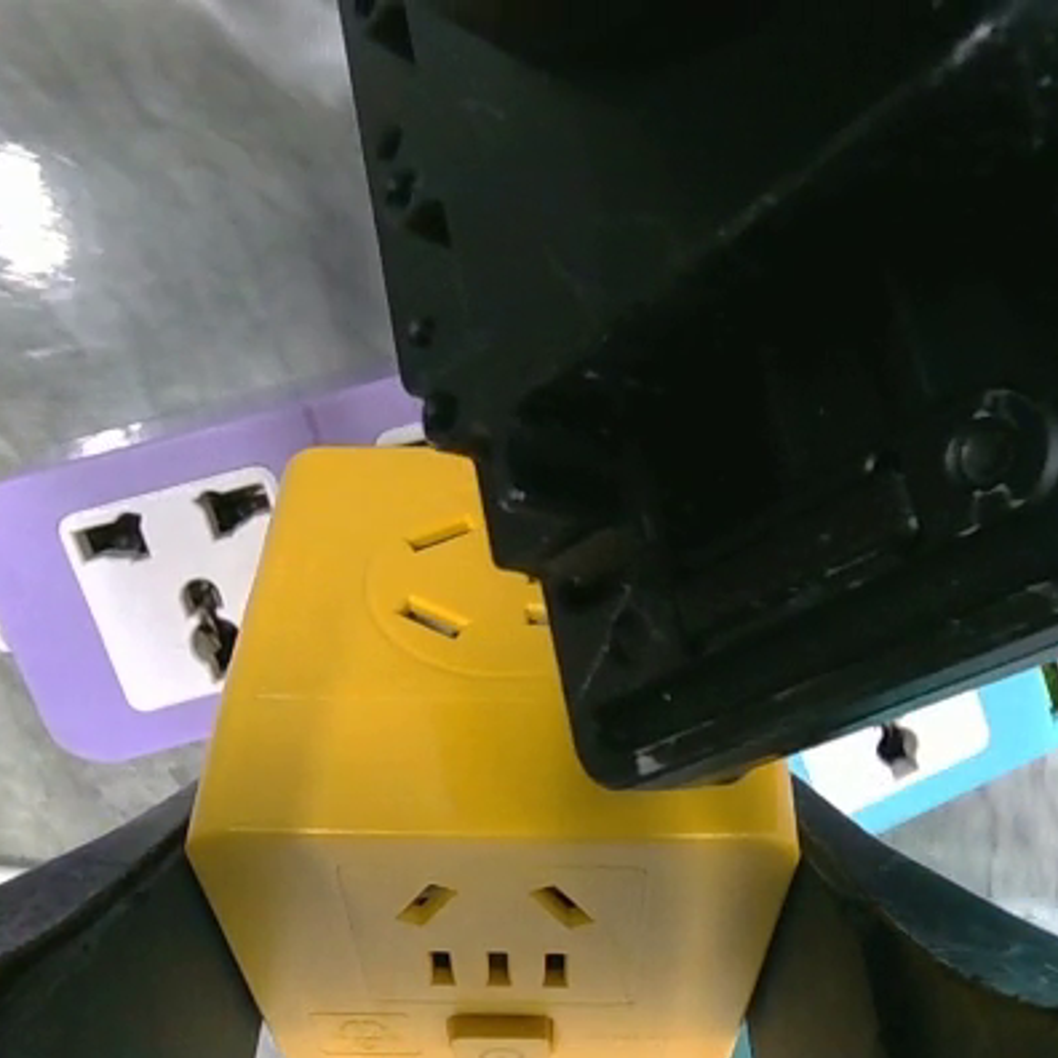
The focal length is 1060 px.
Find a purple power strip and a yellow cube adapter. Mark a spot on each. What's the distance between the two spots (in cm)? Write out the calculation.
Purple power strip: pixel (25, 573), depth ≈ 15.9 cm
Yellow cube adapter: pixel (434, 896), depth ≈ 10.8 cm
Offset in the image plane ≈ 7.7 cm
Depth offset = 15.9 - 10.8 = 5.1 cm
Distance = √(offset in the image plane² + depth offset²) = √(7.7² + 5.1²) = 9.2 cm
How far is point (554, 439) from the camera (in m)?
0.072
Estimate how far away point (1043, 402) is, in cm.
6.0
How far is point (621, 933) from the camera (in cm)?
10.9
